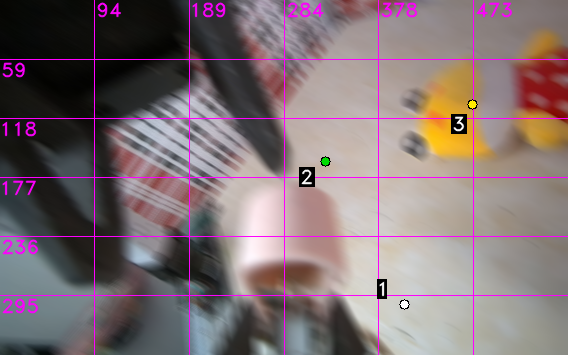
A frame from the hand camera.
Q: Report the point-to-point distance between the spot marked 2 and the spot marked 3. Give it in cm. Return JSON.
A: {"value_cm": 25.3}
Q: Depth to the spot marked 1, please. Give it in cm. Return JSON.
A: {"value_cm": 24.6}
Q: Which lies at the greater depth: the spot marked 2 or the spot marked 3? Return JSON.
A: {"value": "spot marked 2"}
